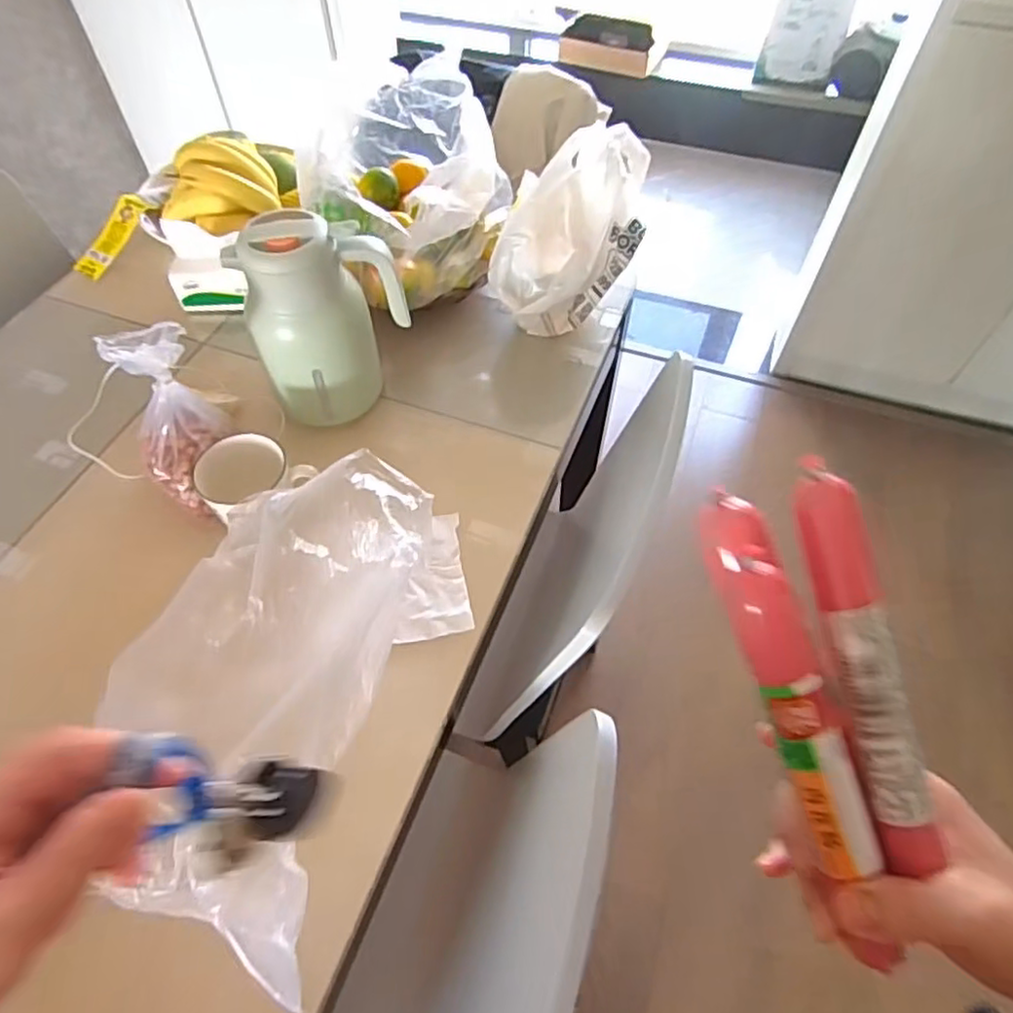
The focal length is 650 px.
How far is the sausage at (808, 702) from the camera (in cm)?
23.7
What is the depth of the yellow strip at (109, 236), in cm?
100.0
